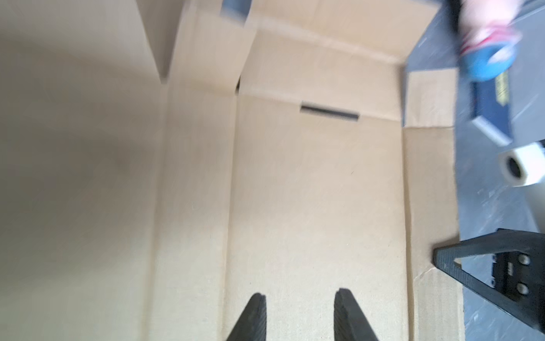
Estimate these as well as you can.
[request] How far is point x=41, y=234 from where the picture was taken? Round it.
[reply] about 15 centimeters
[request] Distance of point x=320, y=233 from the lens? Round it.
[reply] about 22 centimeters
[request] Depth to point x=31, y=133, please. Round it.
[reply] about 15 centimeters
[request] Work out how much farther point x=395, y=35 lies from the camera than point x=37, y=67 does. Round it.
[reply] about 9 centimeters
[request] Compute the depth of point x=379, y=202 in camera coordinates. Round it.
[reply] about 25 centimeters
